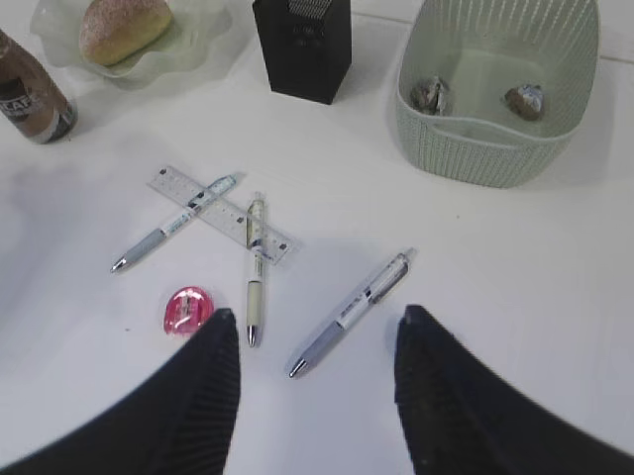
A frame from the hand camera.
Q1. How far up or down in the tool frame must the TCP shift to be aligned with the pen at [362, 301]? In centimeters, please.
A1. down 15.4 centimeters

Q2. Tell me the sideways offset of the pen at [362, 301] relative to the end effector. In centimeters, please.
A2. right 4.3 centimeters

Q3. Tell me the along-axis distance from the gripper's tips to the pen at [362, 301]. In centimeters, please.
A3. 23.4 centimeters

